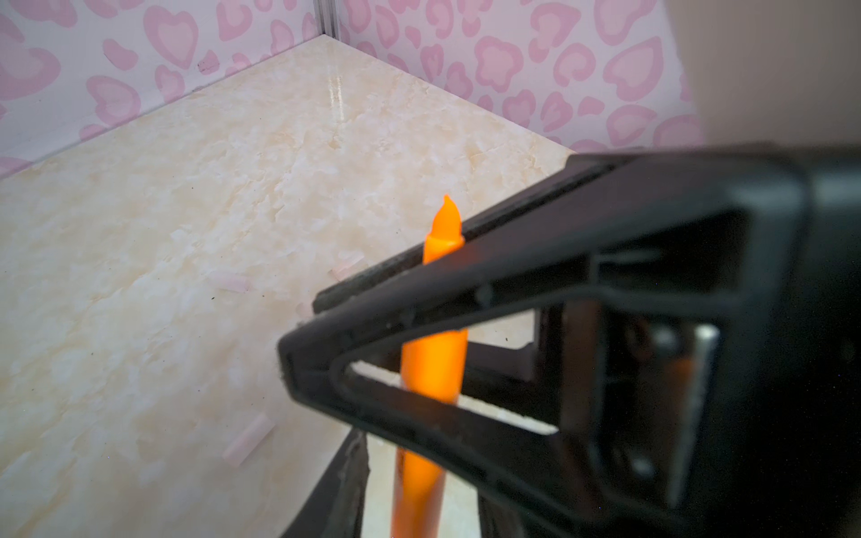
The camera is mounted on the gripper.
What distance lies between the orange pen and the tips of the gripper, in mm? Answer: 17 mm
